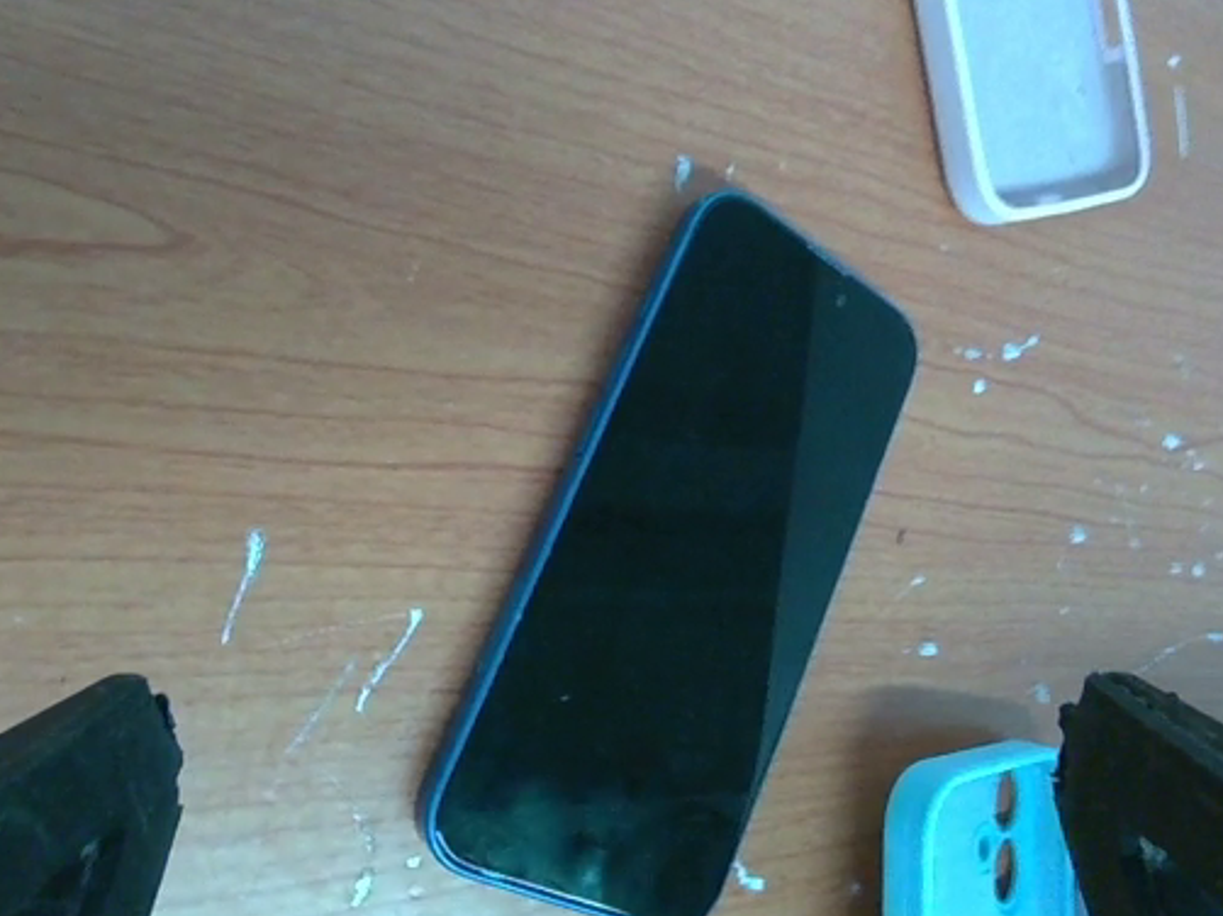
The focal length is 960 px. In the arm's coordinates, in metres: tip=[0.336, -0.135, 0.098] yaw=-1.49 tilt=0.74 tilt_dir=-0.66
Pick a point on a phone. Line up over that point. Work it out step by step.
Phone: pixel (593, 785)
Going straight down, the gripper lands at: (359, 615)
Offset right in the picture: about 0.045 m
Offset up in the picture: about -0.036 m
Picture right, in the arm's axes = (cos(yaw), sin(yaw)) = (cos(-1.49), sin(-1.49)) = (0.081, -0.997)
Picture up, in the arm's axes = (-sin(yaw), cos(yaw)) = (0.997, 0.081)
Move = offset right * picture right + offset up * picture up = 0.045 * (0.081, -0.997) + (-0.036) * (0.997, 0.081) = (-0.032, -0.048) m
Target = tip + move = (0.336, -0.135) + (-0.032, -0.048) = (0.304, -0.183) m
Length of the move = sqrt((-0.032)^2 + (-0.048)^2) = 0.058 m
Already lined up (within 0.02 m)? 0.058 >= 0.02, so no
